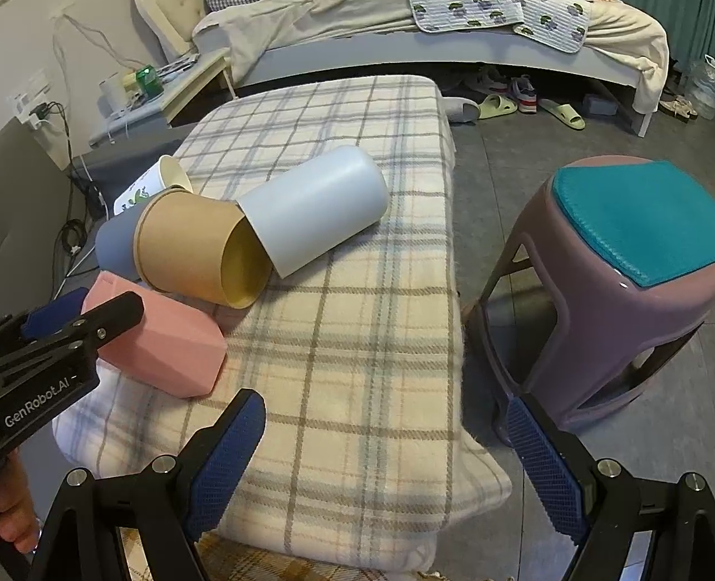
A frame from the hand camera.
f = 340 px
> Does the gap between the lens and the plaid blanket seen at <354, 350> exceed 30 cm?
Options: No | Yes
No
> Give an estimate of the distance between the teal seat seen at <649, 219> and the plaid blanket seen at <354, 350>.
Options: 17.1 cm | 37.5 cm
37.5 cm
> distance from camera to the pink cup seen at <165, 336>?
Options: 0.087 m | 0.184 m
0.184 m
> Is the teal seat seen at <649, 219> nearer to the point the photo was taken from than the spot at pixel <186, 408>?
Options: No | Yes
No
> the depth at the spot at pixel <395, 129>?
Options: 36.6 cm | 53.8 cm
36.6 cm
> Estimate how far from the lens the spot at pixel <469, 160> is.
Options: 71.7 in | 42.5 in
42.5 in
